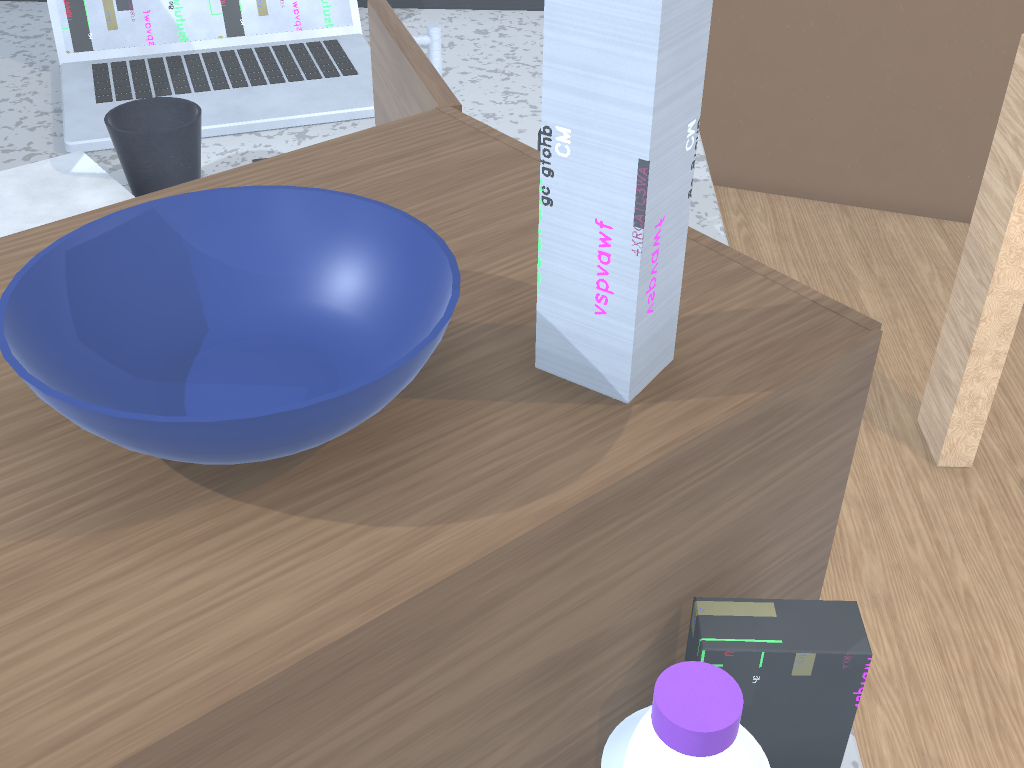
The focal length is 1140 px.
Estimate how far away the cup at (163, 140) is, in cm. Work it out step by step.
Real size ≈ 7.0 cm
Endpoints: (117, 154), (200, 129)
Size in the image = √((200 − 117)² + (154 − 129)²) = 87 px
Distance = focal length × real size ÷ size in the image = 1140 × 7.0 ÷ 87 = 91.7 cm
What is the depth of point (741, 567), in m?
0.513
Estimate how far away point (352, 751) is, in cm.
38.3
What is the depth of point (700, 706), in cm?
38.3
